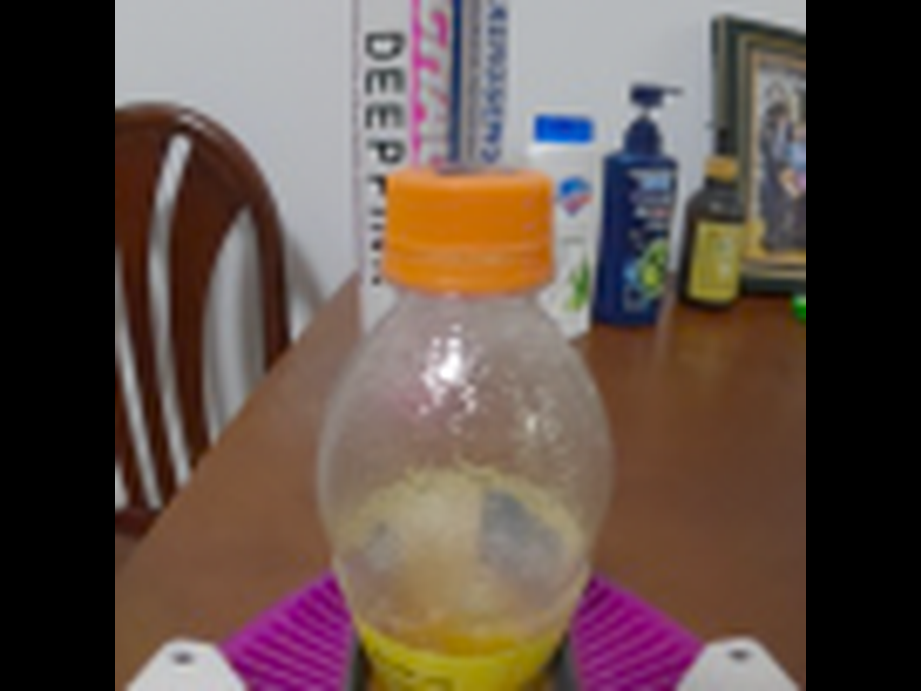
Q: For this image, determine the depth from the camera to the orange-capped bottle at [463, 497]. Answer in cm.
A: approx. 9.7 cm
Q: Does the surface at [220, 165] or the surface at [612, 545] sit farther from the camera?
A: the surface at [220, 165]
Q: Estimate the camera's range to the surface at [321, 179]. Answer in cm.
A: approx. 74.7 cm
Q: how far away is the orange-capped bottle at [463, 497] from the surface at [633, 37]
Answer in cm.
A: approx. 73.4 cm
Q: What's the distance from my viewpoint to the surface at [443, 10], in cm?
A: approx. 34.5 cm
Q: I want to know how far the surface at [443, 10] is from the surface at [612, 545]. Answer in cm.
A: approx. 34.8 cm
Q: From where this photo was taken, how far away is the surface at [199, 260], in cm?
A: approx. 67.9 cm
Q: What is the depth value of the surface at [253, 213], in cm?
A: approx. 65.6 cm
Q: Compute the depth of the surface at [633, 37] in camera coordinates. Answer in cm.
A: approx. 65.9 cm
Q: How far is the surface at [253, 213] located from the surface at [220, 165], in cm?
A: approx. 7.1 cm
